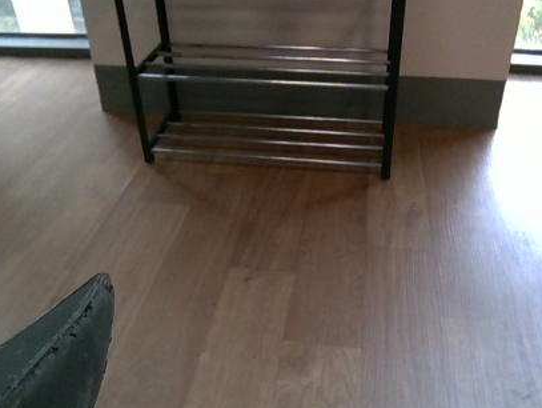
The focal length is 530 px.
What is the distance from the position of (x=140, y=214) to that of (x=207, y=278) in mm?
217

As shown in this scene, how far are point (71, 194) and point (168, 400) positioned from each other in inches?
20.19

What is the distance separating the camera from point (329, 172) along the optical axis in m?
1.053

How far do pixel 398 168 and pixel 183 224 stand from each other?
43.4 centimetres

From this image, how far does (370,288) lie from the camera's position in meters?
0.803

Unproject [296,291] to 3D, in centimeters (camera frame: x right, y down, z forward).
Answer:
(3.9, 13.1, 81.0)

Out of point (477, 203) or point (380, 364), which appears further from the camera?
point (477, 203)

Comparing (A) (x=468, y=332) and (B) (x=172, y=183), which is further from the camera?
(B) (x=172, y=183)

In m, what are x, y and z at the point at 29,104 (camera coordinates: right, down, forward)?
(-0.608, -0.251, 1.342)

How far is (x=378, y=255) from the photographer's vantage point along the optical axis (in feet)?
2.819

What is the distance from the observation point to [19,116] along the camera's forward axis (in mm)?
1292

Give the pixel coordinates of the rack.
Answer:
[263,22]

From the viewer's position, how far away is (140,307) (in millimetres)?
800

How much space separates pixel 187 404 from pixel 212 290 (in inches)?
7.40

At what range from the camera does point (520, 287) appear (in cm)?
78.9

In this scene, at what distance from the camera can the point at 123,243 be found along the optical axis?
0.916m

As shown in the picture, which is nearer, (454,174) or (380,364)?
(380,364)

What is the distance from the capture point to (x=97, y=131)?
122.8 centimetres
